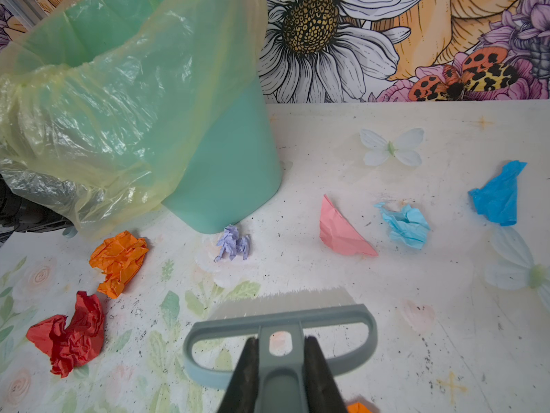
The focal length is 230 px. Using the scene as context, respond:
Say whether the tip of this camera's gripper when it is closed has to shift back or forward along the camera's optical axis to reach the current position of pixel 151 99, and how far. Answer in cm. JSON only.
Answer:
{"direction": "forward", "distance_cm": 7.8}

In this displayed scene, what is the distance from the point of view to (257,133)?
0.978 ft

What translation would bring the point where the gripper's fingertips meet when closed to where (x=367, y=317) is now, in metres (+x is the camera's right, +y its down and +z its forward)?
(0.042, -0.006, 0.013)

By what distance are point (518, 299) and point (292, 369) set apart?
32.1 centimetres

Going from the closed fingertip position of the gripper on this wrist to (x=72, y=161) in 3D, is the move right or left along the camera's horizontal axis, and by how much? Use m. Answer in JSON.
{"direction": "left", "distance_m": 0.147}

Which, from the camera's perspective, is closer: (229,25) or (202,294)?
(229,25)

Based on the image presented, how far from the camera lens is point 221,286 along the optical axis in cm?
34.3

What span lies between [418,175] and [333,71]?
0.25m

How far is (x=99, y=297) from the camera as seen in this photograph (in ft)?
1.29

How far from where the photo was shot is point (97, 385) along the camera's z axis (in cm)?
31.7

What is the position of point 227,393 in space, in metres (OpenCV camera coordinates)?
(-0.012, 0.046, 0.059)

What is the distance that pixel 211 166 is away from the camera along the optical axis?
28.2cm

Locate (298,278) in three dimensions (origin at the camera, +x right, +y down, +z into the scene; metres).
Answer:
(0.033, 0.095, 0.319)

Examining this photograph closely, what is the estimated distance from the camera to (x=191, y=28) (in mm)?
171

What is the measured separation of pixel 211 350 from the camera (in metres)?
0.30

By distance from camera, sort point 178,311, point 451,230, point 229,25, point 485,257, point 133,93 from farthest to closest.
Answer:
point 178,311 → point 451,230 → point 485,257 → point 229,25 → point 133,93

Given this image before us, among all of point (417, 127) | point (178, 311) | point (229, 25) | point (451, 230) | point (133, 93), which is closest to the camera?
point (133, 93)

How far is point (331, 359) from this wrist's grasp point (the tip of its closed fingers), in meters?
0.02

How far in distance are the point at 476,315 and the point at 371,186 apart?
19.9cm

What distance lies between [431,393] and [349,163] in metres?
0.30

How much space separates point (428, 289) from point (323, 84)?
0.40 m

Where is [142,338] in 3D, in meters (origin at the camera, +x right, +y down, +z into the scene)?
(-0.194, 0.181, 0.335)

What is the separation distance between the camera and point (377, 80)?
44.7 centimetres

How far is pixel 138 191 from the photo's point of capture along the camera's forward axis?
20.3 cm

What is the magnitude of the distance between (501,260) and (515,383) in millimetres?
122

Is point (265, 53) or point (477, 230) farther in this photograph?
point (265, 53)

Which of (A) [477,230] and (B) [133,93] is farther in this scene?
(A) [477,230]
